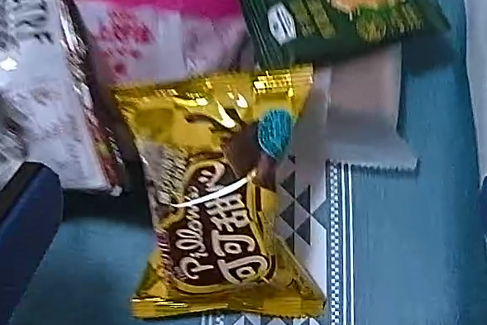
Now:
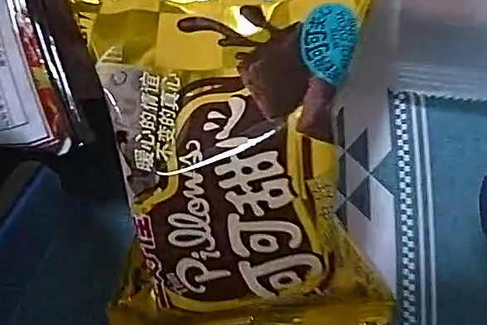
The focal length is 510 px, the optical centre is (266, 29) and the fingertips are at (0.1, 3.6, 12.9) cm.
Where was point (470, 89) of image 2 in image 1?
[382, 161]
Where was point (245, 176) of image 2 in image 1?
[222, 208]
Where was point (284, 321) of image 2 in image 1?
[250, 307]
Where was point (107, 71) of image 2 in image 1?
[143, 145]
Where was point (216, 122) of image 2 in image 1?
[206, 177]
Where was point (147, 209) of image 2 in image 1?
[165, 226]
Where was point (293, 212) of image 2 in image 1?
[250, 230]
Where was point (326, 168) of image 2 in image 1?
[269, 205]
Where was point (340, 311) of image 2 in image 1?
[286, 302]
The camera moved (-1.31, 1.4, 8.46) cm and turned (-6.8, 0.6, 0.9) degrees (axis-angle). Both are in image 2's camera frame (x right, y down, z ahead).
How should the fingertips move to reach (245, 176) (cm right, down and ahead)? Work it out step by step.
Match in image 1: (222, 208)
Lens distortion: too large to triangulate
Estimated depth: about 11.3 cm
Right of the camera = (x - centre x) * depth / focal length = (245 - 266) * 11.3 / 510 = -0.5 cm
Down from the camera = (y - centre y) * depth / focal length = (176 - 29) * 11.3 / 510 = 3.3 cm
From the fingertips = (right, down, depth) - fingertips = (-0.5, 3.3, 11.3) - (0.1, 3.6, 12.9) = (-0.6, -0.3, -1.6) cm
Would the fingertips close on that exact spot? yes
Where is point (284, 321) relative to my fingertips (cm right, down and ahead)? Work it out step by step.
Match in image 1: (250, 307)
Lens distortion: too large to triangulate
Estimated depth: about 13.0 cm
Right of the camera: about 0.5 cm
Down from the camera: about 8.4 cm
From the fingertips = (right, down, depth) - fingertips = (0.5, 8.4, 13.0) - (0.1, 3.6, 12.9) = (0.4, 4.8, 0.1) cm
Would the fingertips close on that exact spot? no
